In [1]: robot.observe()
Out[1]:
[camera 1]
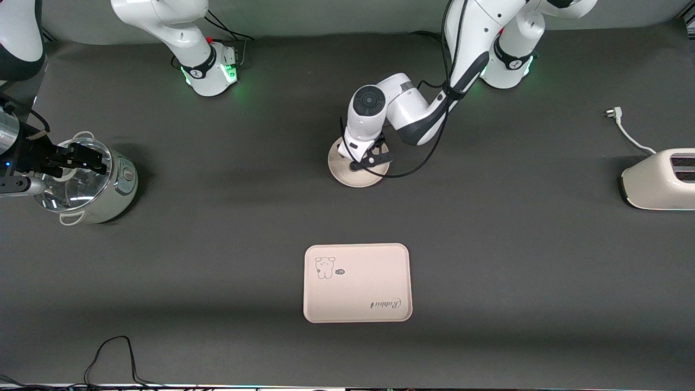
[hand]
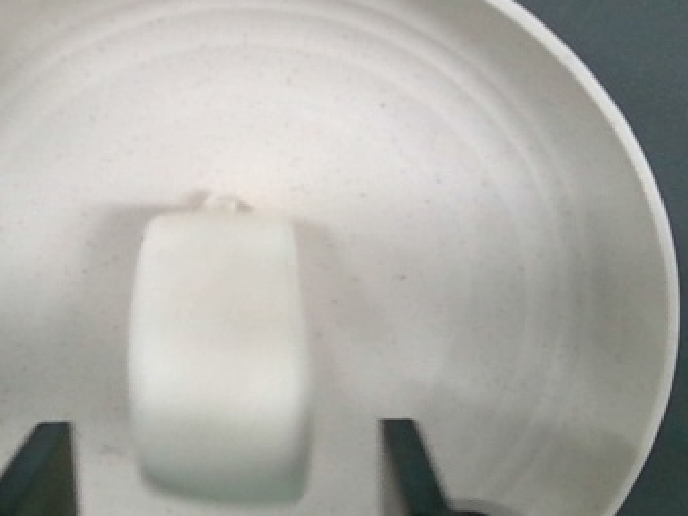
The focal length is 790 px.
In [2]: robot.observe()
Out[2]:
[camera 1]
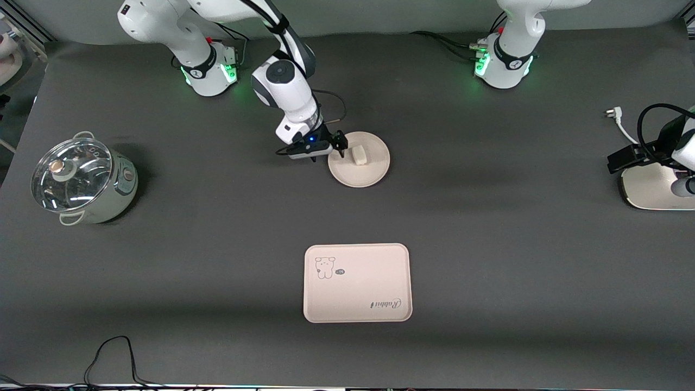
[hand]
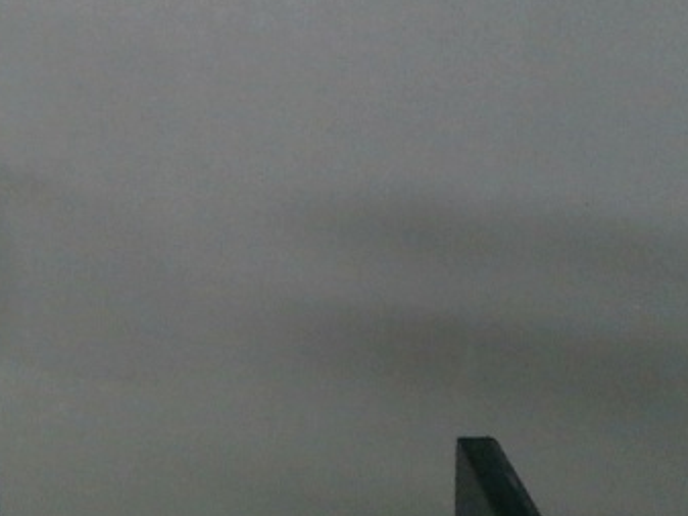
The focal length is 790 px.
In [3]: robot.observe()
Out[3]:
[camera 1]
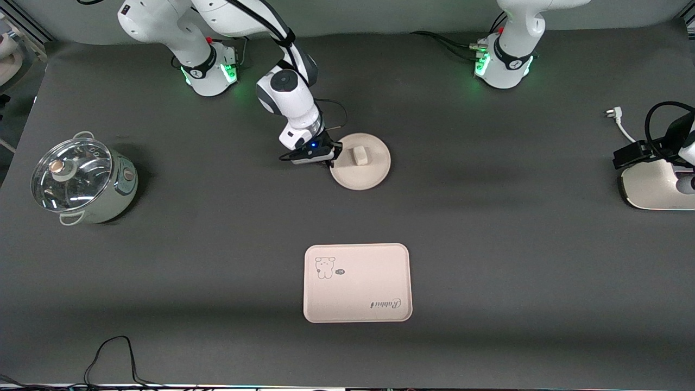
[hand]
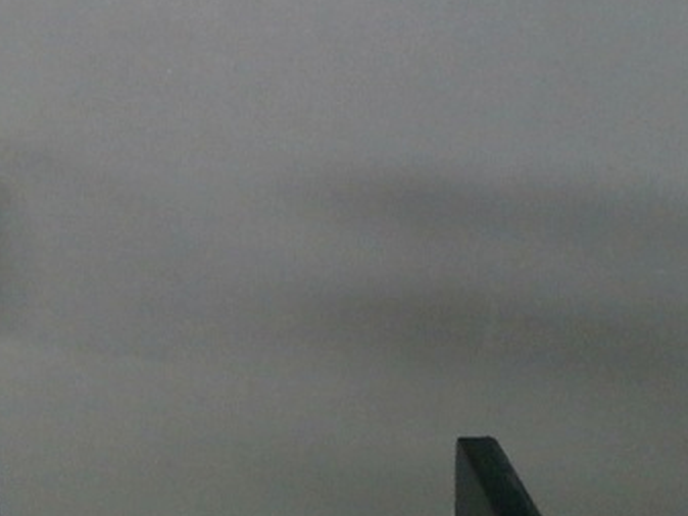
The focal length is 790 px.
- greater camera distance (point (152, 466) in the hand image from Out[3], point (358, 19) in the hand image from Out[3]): Point (152, 466) in the hand image from Out[3].
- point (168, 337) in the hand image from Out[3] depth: 23.5 inches.
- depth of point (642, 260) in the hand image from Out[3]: 22.4 inches.
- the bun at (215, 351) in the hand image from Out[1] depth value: 6.5 inches.
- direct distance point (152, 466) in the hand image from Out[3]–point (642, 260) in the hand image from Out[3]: 15.8 inches.
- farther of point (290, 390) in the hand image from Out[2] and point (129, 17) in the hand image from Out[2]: Point (290, 390) in the hand image from Out[2].
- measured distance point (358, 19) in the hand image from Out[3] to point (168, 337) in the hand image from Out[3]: 10.7 inches.
